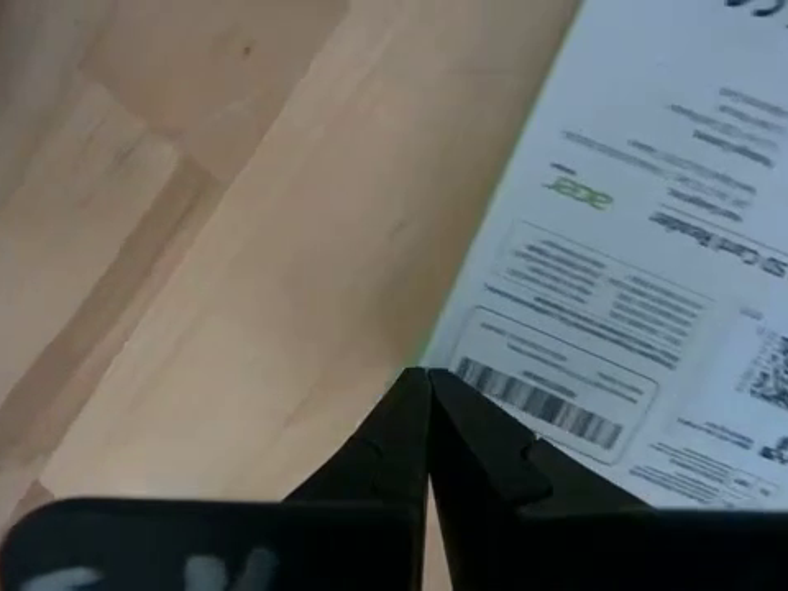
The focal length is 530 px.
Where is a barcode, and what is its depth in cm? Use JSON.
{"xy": [547, 407], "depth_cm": 10.8}
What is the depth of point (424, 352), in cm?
11.2
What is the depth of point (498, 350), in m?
0.108
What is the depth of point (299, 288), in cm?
12.7
